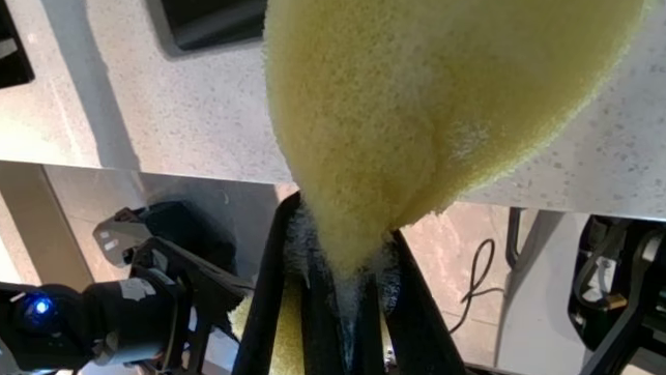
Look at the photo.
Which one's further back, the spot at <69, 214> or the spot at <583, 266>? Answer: The spot at <69, 214>
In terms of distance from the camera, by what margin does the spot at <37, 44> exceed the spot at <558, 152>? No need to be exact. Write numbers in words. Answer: Thirty-seven centimetres
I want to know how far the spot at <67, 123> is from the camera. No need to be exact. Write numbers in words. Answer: Seventy-one centimetres
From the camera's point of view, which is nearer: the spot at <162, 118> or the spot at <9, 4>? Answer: The spot at <162, 118>
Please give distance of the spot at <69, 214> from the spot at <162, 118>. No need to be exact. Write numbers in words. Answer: Three hundred centimetres
